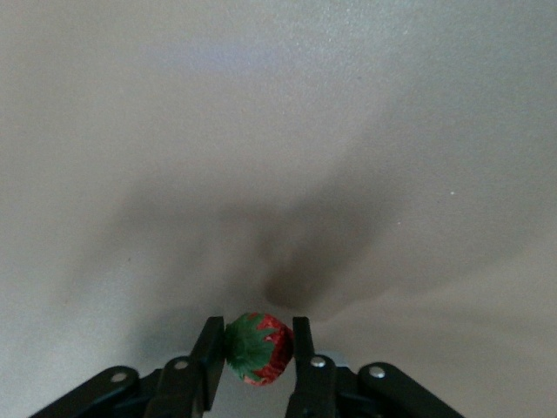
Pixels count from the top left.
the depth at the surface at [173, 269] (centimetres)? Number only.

16.9

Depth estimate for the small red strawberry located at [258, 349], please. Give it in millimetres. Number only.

138

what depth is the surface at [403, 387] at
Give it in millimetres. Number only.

100

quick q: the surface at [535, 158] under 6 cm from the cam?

Nope.

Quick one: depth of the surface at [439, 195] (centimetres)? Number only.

14.7

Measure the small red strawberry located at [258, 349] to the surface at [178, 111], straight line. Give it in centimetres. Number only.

10.7

